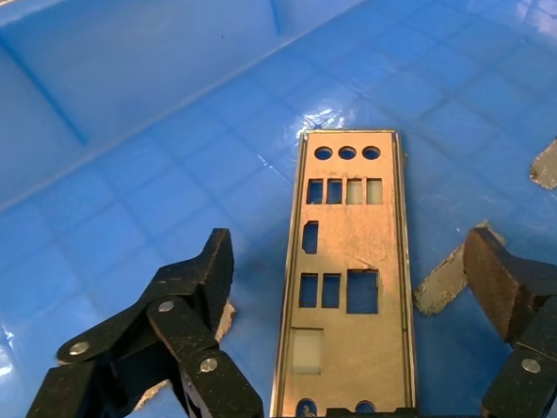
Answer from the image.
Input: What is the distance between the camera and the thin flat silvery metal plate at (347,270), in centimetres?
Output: Approximately 18.0 cm.
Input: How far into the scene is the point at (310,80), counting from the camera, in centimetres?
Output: Around 26.1 cm.
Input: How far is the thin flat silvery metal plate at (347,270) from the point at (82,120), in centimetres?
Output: Looks like 16.6 cm.
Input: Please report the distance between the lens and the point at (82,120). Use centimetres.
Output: Roughly 23.4 cm.
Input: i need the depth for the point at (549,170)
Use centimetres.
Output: Depth: 19.4 cm.
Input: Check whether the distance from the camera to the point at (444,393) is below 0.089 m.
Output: Nope
